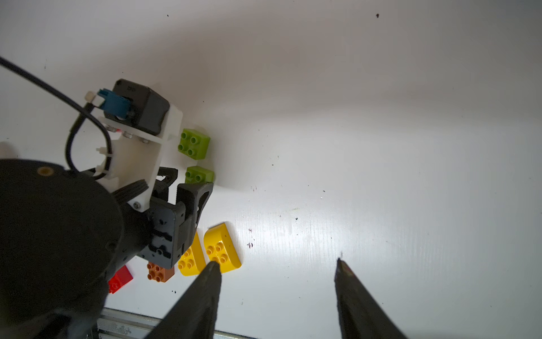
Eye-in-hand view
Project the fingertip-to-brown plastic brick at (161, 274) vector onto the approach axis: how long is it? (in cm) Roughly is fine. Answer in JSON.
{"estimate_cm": 13}
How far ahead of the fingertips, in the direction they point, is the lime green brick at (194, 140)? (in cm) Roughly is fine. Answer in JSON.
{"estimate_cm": 18}
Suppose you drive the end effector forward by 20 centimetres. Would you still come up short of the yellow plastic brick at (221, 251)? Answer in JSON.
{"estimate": false}
